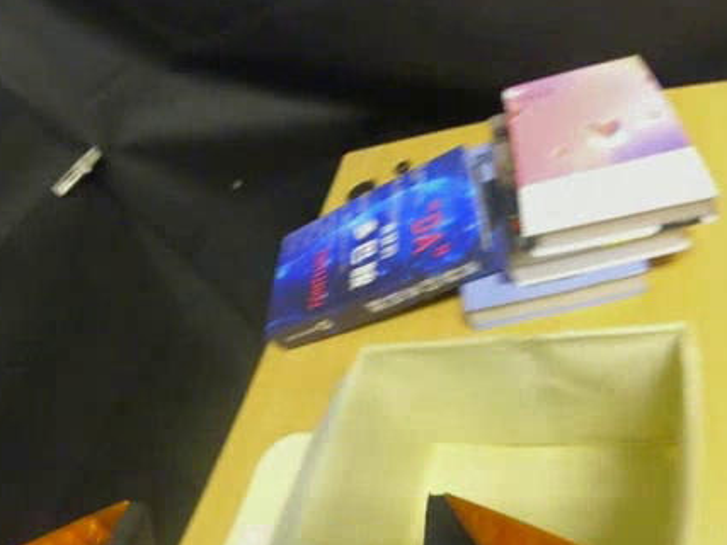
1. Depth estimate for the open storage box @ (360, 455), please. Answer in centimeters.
About 32.6 cm.
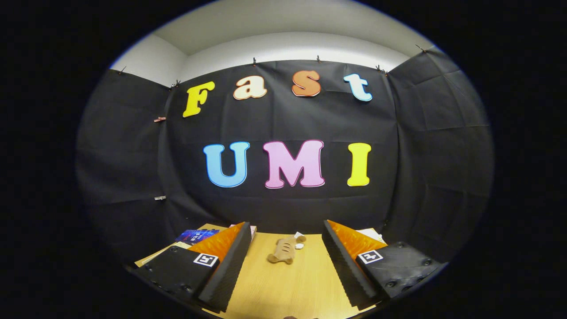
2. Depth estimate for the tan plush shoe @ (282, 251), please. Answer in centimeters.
About 54.0 cm.
